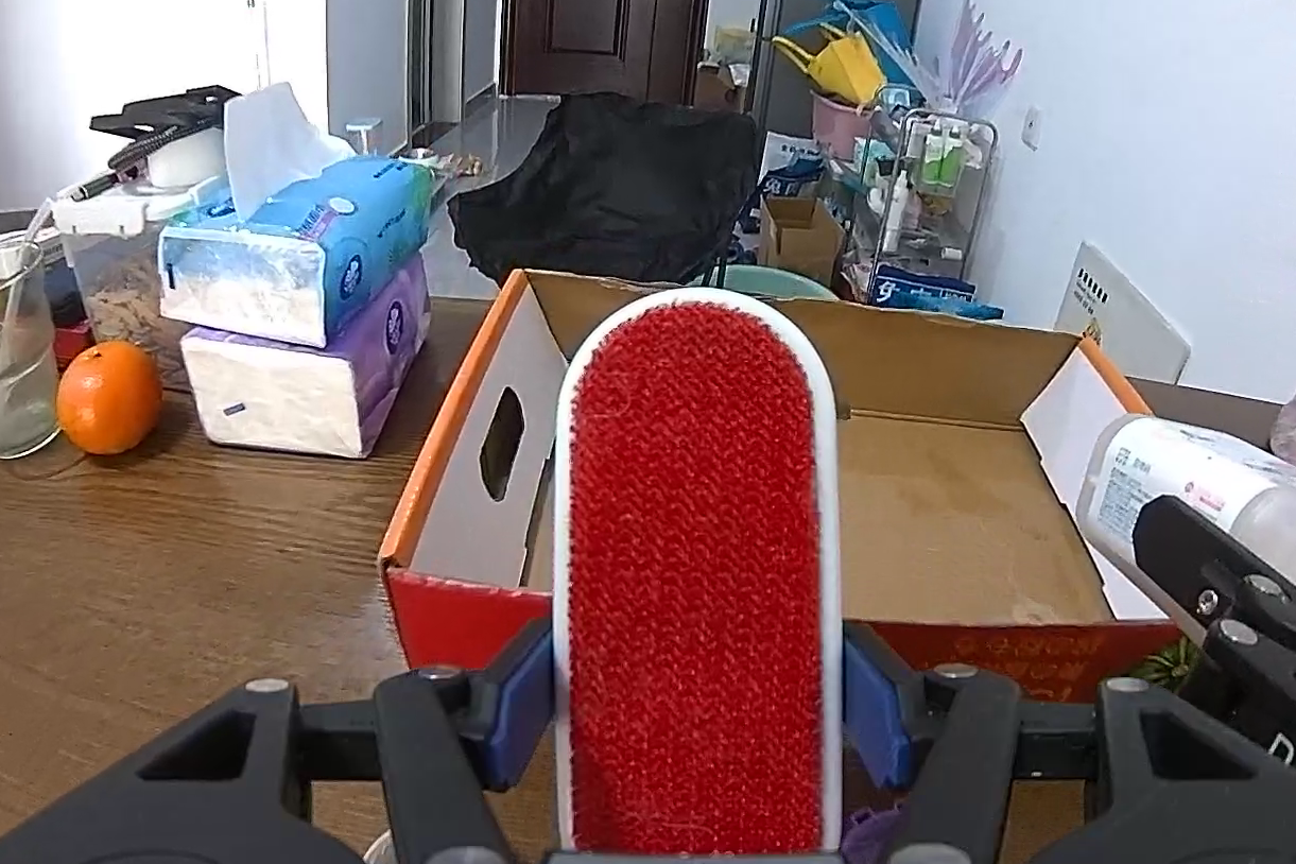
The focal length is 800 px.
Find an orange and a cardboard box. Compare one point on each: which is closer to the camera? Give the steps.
Orange: at (111, 387), depth ≈ 32.8 cm
Cardboard box: at (801, 239), depth ≈ 210.7 cm
Comparison: 32.8 < 210.7
Answer: orange
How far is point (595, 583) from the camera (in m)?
0.134
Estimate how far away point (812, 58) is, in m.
2.365
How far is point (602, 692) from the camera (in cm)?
13.0
